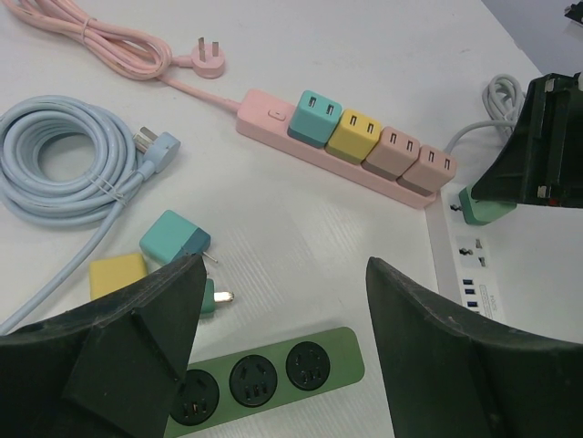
> If this photo were mirrored horizontally, on which side of the yellow plug at pixel (x=110, y=274) would the gripper appear, right or left?
1. right
2. left
2. left
> If the picture were mirrored vertically, on which side of the yellow plug at pixel (x=110, y=274) would the dark green power strip at pixel (x=339, y=342) show up, right or left?
1. right
2. left
1. right
